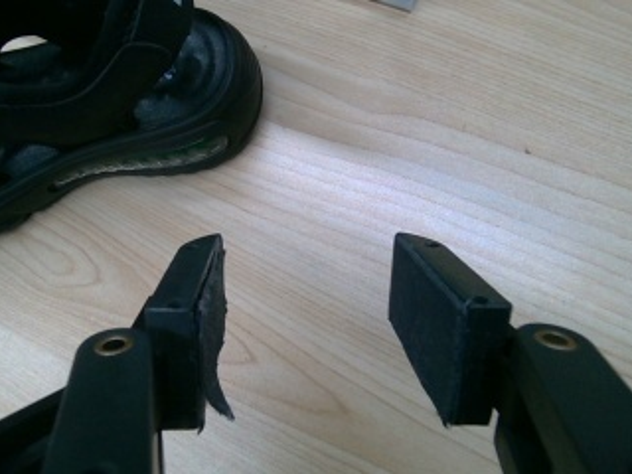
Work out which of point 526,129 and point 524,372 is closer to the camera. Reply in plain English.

Point 524,372, I think.

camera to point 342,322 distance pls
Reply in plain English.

It's 17.3cm away.

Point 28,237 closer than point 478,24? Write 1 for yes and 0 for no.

1

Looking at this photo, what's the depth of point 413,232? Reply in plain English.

I'd say 18.5cm.

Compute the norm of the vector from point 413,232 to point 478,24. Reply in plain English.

I get 11.2cm.

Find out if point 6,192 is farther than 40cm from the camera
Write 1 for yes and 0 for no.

0

